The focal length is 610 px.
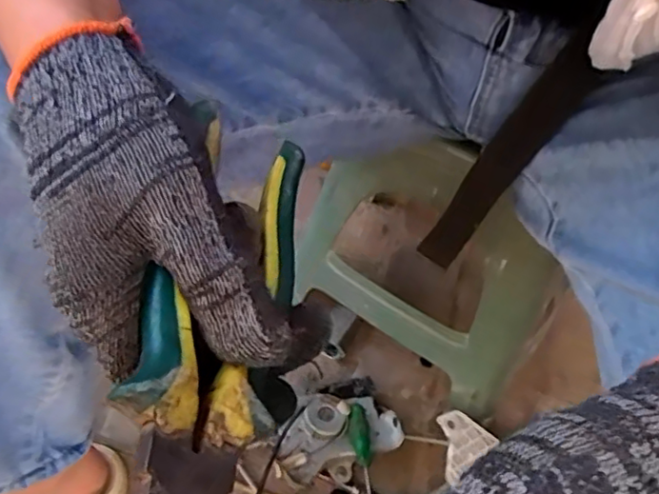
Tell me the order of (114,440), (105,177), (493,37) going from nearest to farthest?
1. (105,177)
2. (493,37)
3. (114,440)

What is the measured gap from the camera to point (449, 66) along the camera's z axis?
46.5 cm

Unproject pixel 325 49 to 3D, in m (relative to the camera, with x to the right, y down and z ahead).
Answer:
(-0.005, -0.131, 0.412)

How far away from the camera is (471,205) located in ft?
1.628

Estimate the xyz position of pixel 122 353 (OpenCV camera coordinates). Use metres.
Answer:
(-0.067, 0.034, 0.189)

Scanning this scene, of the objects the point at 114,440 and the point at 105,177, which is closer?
the point at 105,177

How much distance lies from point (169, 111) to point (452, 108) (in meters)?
0.347

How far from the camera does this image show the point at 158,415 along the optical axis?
0.564ft

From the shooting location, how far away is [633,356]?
33.8 centimetres

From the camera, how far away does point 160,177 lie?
17.8cm

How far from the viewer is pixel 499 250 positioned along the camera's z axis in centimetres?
58.7

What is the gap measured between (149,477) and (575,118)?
1.231 ft

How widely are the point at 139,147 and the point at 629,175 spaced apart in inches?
12.19

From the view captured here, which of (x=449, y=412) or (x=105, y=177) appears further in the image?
(x=449, y=412)

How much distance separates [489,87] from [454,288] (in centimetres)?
46.2

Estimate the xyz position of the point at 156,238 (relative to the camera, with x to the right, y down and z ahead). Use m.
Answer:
(-0.053, -0.003, 0.183)

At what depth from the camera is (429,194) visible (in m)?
0.594

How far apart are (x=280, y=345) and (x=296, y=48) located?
0.854 feet

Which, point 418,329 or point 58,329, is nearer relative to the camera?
point 58,329

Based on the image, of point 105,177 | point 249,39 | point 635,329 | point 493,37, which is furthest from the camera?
point 493,37

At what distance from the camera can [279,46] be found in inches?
15.40

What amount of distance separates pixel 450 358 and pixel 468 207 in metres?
0.236

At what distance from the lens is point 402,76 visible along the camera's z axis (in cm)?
46.1
